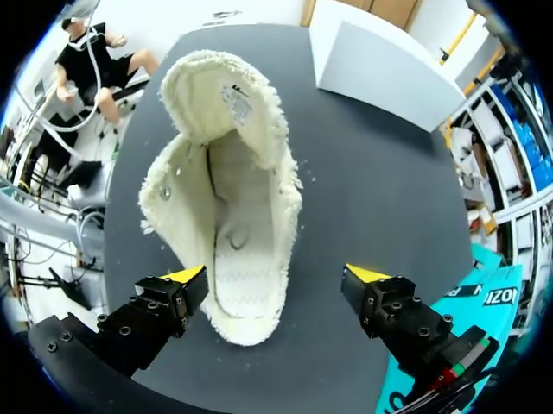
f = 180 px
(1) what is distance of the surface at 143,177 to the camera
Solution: 0.192 m.
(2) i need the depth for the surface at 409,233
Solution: 0.208 m.
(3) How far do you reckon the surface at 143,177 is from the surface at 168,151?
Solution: 0.134 m.
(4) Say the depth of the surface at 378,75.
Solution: 0.208 m.
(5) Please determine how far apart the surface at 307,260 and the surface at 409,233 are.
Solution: 0.159 m.
